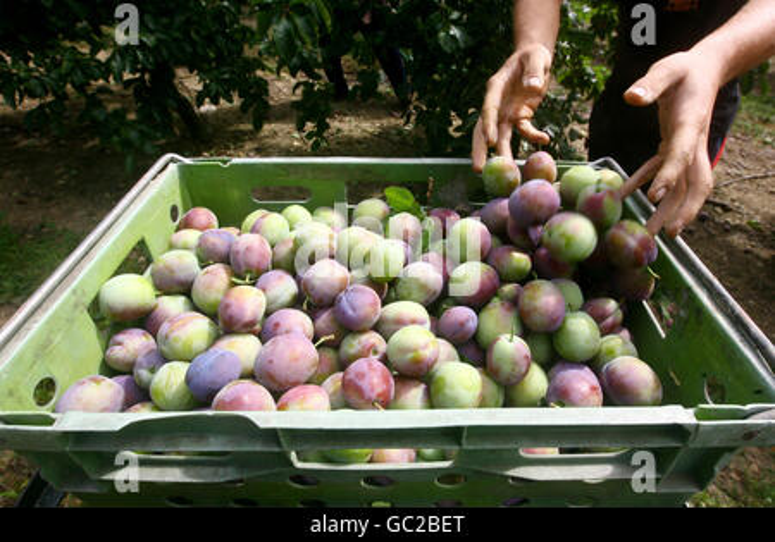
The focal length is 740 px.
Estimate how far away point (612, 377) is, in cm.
55.2
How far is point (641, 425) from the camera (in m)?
0.44
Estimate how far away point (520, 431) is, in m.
0.44
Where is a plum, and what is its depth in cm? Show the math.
Location: (92, 396)
Edge pixels: (57, 401), (123, 393)
Size in the image = √((123 − 57)² + (401 − 393)²) = 66 px
Real size ≈ 4.7 cm
Distance = focal length × real size / size in the image = 740 × 4.7 / 66 = 52.7 cm
